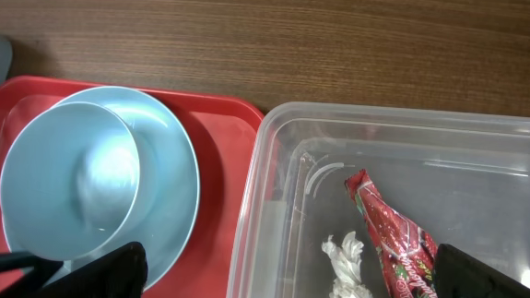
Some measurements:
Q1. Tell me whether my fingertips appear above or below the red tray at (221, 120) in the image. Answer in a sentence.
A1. The fingertips appear below the red tray at (221, 120) in the image.

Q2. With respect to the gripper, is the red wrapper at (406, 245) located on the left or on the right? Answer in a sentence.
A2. Relative to the end effector, the red wrapper at (406, 245) falls on the right.

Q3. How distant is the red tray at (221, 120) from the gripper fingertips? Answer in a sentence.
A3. The Euclidean distance from the gripper fingertips to the red tray at (221, 120) is 191mm.

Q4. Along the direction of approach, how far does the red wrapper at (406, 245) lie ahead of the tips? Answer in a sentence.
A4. The forward distance from the fingertips along the gripper's pointing direction to the red wrapper at (406, 245) is 93mm.

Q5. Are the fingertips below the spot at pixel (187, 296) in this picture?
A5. No.

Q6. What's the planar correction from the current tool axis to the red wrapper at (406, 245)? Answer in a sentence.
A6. To line the gripper up with the red wrapper at (406, 245) in its own frame, it should move 83mm to the right and 81mm down.

